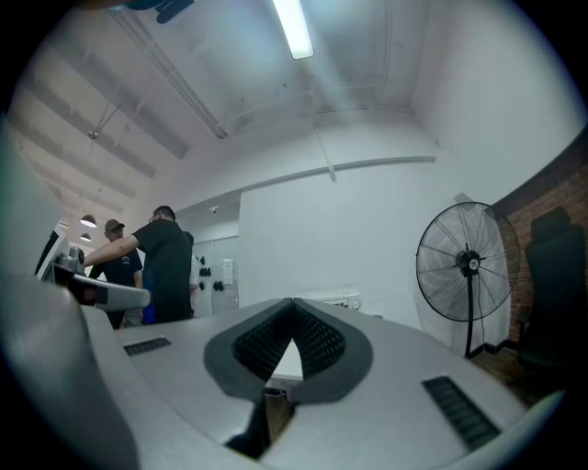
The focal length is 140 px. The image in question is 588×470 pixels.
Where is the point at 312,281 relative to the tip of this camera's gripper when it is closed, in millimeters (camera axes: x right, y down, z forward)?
(149, 332, 950)

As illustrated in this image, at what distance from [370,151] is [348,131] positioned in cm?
39.0

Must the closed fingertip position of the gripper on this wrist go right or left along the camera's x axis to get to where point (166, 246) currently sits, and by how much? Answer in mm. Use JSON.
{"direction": "left", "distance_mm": 745}

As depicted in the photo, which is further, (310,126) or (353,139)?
(310,126)

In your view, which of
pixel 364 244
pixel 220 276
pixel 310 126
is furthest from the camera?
pixel 220 276

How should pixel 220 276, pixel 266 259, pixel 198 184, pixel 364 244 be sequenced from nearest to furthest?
pixel 364 244 → pixel 266 259 → pixel 198 184 → pixel 220 276

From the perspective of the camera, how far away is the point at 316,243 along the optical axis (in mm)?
1131

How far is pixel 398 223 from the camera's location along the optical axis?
1.00m

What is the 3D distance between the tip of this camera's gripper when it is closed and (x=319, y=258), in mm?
1019

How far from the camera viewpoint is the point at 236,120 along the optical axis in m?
1.74

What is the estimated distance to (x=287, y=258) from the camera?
1.16 metres

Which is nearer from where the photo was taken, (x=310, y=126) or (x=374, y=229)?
(x=374, y=229)

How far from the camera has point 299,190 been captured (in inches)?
51.60

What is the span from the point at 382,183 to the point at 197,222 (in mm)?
5026

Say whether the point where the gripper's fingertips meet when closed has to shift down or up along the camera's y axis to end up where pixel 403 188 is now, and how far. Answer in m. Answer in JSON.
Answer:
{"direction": "up", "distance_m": 0.461}

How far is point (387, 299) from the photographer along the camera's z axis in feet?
2.87

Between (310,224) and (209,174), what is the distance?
5.301 ft

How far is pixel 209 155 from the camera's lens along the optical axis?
187.2cm

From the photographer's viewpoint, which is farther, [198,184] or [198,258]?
[198,258]

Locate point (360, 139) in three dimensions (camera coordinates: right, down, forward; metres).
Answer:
(0.709, -1.014, 1.248)

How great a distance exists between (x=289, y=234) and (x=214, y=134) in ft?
7.18

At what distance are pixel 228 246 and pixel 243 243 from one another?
264.4 cm

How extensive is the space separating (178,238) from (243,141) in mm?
1652

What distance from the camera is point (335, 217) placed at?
1150 mm

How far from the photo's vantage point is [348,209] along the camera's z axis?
1138 mm

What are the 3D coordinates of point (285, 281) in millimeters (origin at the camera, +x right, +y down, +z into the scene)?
(-80, 404, 1111)

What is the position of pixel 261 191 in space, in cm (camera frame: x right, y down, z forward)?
(-35.9, -44.4, 142.8)
